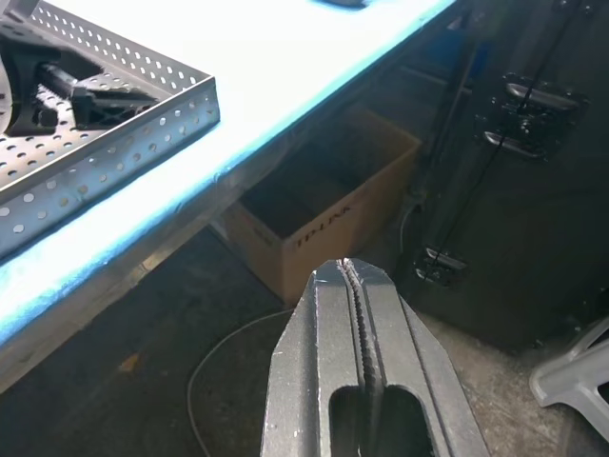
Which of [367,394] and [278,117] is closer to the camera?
[367,394]

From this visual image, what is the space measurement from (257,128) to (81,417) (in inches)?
32.82

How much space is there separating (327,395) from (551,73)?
1.783 ft

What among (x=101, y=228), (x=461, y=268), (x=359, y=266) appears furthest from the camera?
(x=461, y=268)

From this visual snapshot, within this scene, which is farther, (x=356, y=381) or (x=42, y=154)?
(x=42, y=154)

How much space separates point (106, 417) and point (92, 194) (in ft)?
2.491

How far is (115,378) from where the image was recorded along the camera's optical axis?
86.1 cm

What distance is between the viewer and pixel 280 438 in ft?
0.186

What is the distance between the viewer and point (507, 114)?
51.1 centimetres

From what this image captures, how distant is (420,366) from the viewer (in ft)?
0.215

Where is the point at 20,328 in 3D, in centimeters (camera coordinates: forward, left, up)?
(22.0, 16.5, -5.9)

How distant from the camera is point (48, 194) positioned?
0.799ft

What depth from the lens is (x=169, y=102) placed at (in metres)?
0.283

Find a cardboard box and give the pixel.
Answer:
(324, 205)

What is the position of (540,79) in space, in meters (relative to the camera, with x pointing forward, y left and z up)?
(0.465, -0.301, 0.187)

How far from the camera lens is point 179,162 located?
302 millimetres

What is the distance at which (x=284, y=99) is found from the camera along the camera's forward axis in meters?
0.353

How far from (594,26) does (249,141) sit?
40.1cm
